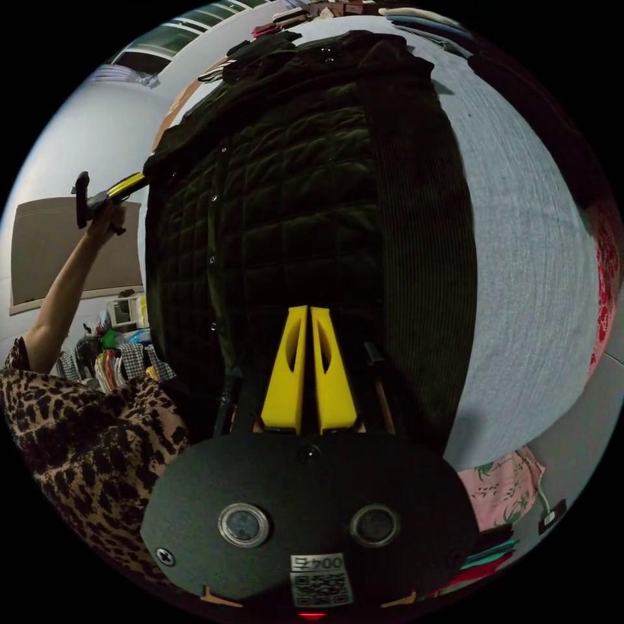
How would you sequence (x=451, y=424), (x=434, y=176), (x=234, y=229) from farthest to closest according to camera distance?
(x=234, y=229) → (x=451, y=424) → (x=434, y=176)

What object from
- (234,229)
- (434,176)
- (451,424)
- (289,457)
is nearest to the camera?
(289,457)

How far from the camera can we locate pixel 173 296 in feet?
0.922

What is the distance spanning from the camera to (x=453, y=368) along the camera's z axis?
12.7 cm

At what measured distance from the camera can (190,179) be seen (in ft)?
0.733

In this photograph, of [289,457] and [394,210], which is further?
[394,210]

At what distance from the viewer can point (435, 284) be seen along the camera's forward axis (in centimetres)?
12.5

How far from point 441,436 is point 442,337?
0.111 m

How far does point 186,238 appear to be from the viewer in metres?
0.240

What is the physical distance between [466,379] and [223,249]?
308 mm

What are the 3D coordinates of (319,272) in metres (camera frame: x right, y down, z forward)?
(0.005, -0.041, 0.163)

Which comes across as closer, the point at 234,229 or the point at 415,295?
the point at 415,295

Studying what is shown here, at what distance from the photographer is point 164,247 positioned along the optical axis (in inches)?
11.06

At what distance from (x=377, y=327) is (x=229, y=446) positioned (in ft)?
0.450

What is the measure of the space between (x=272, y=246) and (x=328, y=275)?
7.0 centimetres

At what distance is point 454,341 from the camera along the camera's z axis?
0.125 meters

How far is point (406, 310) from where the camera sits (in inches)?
5.46

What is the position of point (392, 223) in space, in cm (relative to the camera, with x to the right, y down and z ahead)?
(6.5, -7.7, 13.0)

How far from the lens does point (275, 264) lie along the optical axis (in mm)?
180

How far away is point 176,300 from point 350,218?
32.1 centimetres

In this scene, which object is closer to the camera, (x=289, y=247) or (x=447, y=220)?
(x=447, y=220)

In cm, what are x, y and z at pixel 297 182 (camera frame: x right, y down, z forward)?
(-1.7, -13.6, 15.5)

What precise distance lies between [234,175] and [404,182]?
0.206m
